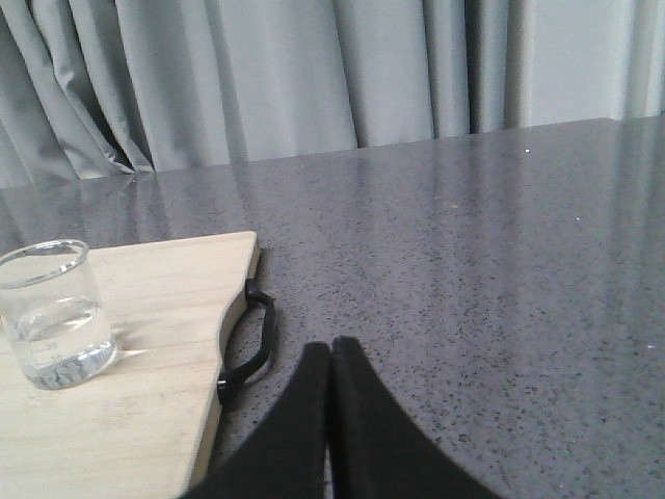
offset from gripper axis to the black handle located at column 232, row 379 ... left by 5 cm, down by 8 cm
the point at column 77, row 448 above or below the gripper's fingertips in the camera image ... below
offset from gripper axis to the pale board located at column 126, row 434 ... left by 9 cm, down by 8 cm
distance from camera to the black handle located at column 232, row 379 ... 25 cm
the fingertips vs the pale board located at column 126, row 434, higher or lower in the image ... higher
